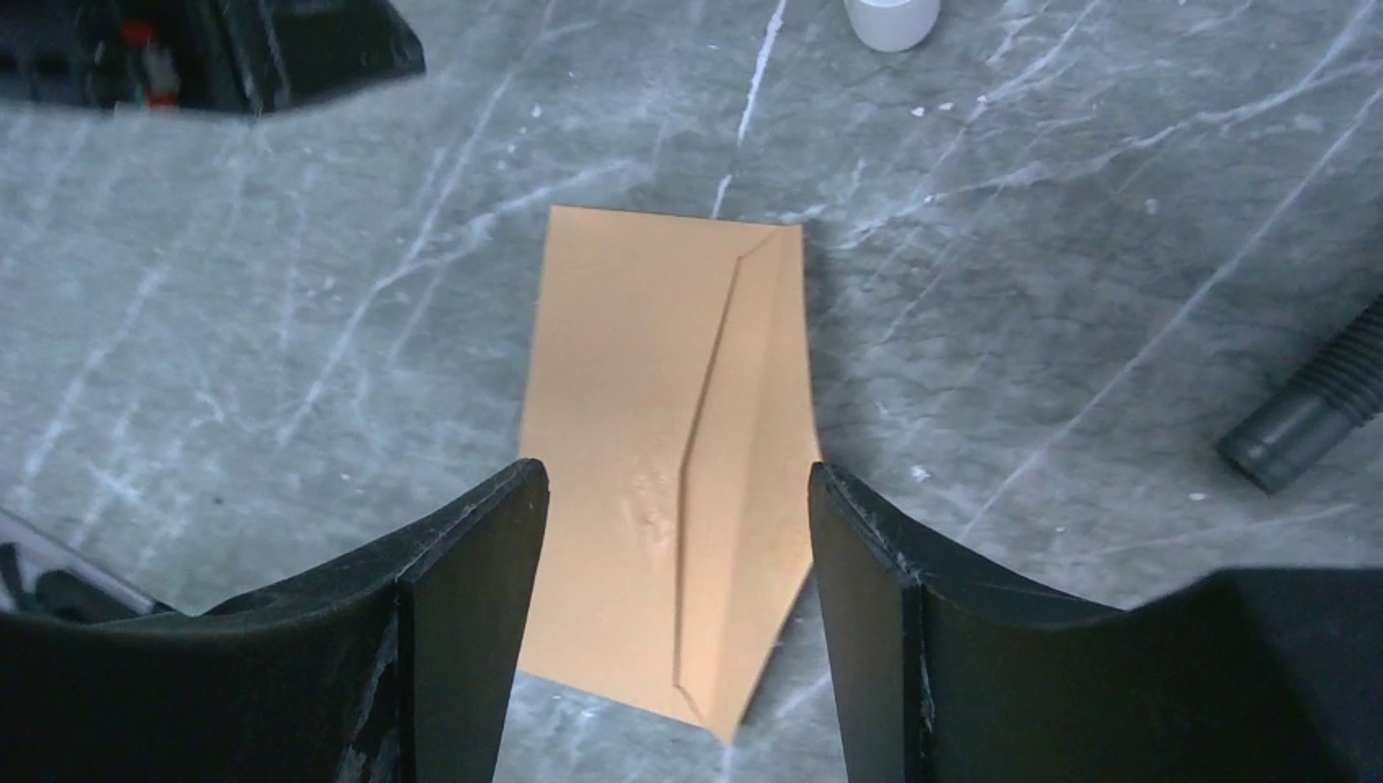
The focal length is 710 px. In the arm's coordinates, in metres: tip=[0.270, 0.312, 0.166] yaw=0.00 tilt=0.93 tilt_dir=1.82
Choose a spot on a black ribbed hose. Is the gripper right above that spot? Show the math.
Black ribbed hose: at (1328, 403)
Where the gripper would land: (798, 442)
Error right in the image ≈ 0.171 m
Error up in the image ≈ 0.015 m
Image right, in the arm's axes = (cos(yaw), sin(yaw)) = (cos(0.00), sin(0.00)) = (1.000, 0.000)
Image up, in the arm's axes = (-sin(yaw), cos(yaw)) = (0.000, 1.000)
Move = error right × image right + error up × image up = 0.171 × (1.000, 0.000) + 0.015 × (0.000, 1.000) = (0.171, 0.015) m
Goal = tip + move = (0.270, 0.312) + (0.171, 0.015) = (0.441, 0.327) m
Distance to move = √(0.171² + 0.015²) = 0.172 m
Lined up (within 0.02 m)? 0.172 ≥ 0.02, so no
